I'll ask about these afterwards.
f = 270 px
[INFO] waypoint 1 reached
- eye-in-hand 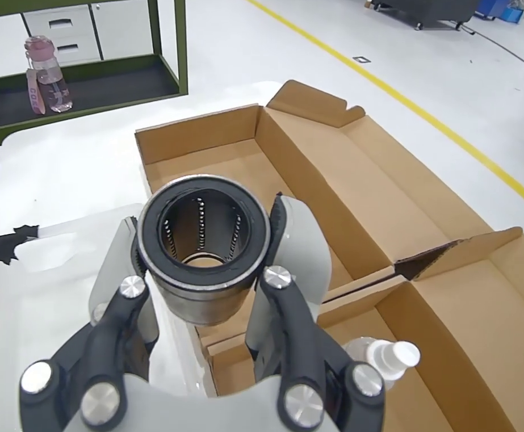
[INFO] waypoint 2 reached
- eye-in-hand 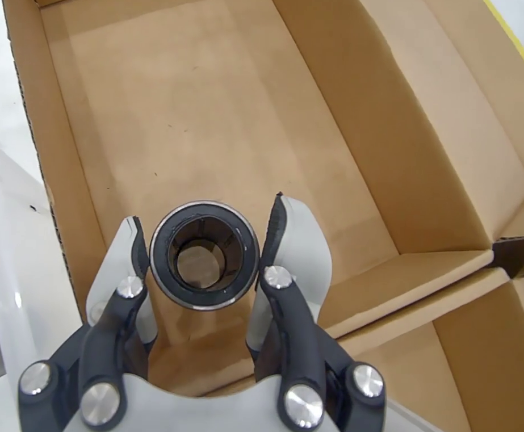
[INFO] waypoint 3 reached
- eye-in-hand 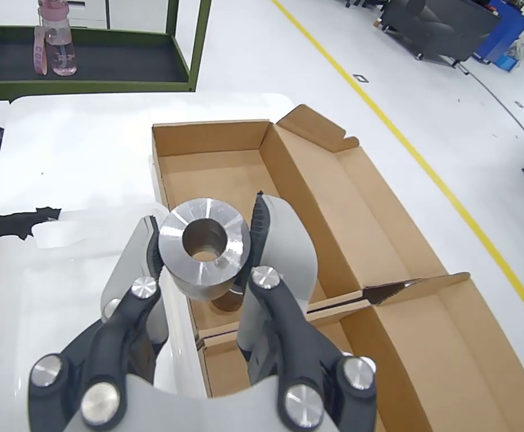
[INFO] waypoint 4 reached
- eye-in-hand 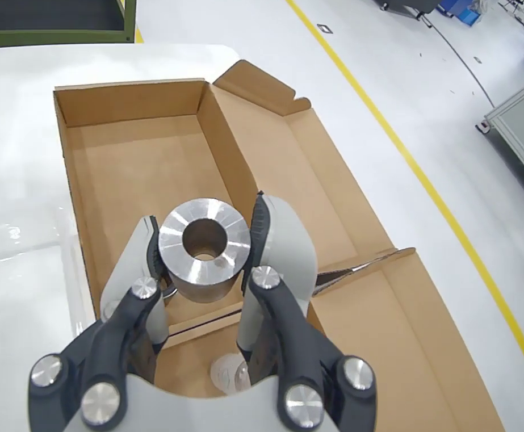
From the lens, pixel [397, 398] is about 33.4 cm away.
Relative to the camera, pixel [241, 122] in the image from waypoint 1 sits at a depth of 46.1 cm.
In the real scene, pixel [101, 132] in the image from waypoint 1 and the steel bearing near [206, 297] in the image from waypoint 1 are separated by 50.4 cm, point to point.
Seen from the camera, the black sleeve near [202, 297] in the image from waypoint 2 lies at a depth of 11.3 cm.
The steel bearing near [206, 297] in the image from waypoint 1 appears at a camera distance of 9.9 cm.
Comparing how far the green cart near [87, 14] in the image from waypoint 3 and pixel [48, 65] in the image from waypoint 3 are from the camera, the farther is the green cart near [87, 14] in the image from waypoint 3.
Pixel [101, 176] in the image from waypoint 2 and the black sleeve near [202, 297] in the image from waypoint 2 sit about 13.3 cm from each other.
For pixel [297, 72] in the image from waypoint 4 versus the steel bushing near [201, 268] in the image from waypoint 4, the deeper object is pixel [297, 72] in the image from waypoint 4.
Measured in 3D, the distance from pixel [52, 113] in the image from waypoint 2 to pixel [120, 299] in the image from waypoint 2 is 15.2 cm.
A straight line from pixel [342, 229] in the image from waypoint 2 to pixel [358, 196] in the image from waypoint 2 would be 3.0 cm long.
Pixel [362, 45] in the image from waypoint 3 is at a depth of 297.7 cm.
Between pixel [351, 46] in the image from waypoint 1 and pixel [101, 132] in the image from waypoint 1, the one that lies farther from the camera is pixel [351, 46] in the image from waypoint 1.
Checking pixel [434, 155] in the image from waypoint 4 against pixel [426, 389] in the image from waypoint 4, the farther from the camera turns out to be pixel [434, 155] in the image from waypoint 4.
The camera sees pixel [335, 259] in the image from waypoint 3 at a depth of 39.1 cm.
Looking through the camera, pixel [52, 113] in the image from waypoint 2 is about 15.4 cm away.
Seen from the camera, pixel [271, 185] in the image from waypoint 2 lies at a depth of 21.0 cm.
